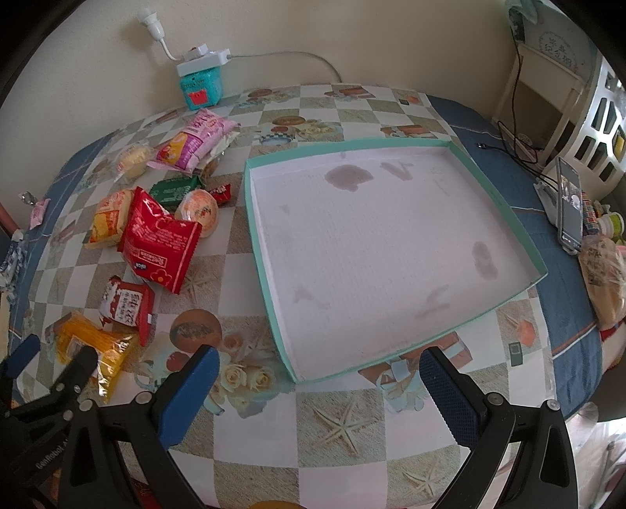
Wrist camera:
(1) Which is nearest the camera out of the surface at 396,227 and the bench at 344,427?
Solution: The bench at 344,427.
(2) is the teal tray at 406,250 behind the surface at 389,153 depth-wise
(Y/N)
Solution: N.
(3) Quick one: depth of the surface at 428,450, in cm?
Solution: 13.8 cm.
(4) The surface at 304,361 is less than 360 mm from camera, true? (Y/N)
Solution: Y.
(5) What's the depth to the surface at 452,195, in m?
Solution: 0.257 m.
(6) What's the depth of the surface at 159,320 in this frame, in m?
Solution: 0.187 m.
